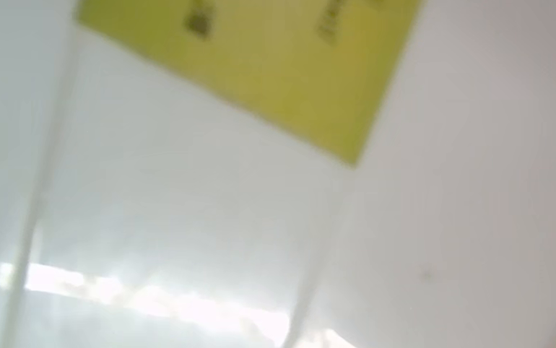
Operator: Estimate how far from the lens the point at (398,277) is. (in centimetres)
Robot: The point at (398,277) sits about 4.5cm away.
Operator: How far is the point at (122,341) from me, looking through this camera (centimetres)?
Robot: Close to 5.6cm.
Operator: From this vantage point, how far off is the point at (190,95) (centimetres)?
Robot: I'd say 5.2cm.
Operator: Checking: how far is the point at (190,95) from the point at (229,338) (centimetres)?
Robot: ~2.3cm
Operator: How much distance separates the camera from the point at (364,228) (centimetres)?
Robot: Around 4.6cm.
